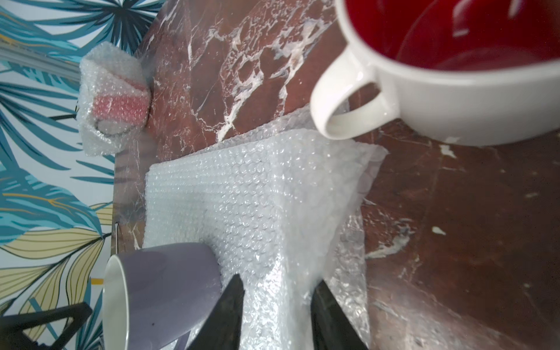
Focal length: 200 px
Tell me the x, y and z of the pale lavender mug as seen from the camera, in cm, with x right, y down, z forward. -9.9, 9.3, 17.3
